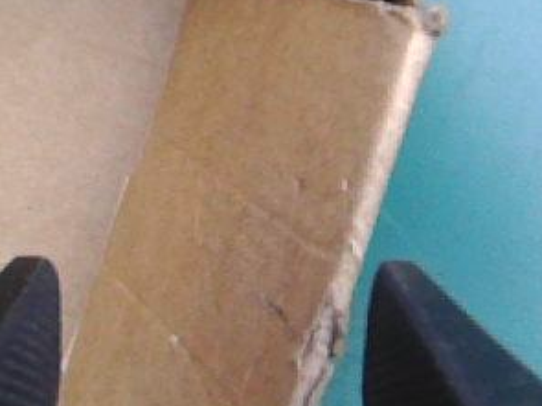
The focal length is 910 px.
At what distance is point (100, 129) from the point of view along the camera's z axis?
0.871 feet

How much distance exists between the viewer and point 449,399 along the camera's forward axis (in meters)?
0.092

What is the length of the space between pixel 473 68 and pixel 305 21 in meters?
0.090

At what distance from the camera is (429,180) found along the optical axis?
25.9cm

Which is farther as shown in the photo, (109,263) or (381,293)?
(109,263)

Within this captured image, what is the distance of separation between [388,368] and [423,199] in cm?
15.2

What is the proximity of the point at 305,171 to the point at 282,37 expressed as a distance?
0.036 meters

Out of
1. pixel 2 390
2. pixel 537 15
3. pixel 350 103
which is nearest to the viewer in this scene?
pixel 2 390

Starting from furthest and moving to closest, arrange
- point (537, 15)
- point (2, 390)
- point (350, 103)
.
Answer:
point (537, 15), point (350, 103), point (2, 390)

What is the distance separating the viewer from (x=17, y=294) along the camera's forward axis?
4.09 inches

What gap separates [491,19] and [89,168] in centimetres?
12.2

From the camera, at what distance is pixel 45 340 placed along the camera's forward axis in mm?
111

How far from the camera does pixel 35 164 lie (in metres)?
0.269

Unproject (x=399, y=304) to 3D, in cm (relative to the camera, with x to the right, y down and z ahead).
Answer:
(1.5, 1.1, 10.8)

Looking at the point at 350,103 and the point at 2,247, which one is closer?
the point at 350,103

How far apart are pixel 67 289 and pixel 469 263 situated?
0.382 feet

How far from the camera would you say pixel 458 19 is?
0.252 m

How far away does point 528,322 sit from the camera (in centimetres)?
26.0

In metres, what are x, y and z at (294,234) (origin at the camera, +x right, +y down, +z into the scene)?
(0.004, 0.005, 0.163)

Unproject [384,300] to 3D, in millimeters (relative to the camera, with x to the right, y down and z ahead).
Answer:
(13, 11, 112)

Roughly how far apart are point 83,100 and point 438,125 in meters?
0.103

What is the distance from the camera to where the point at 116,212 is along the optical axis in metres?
0.269

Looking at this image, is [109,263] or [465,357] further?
[109,263]
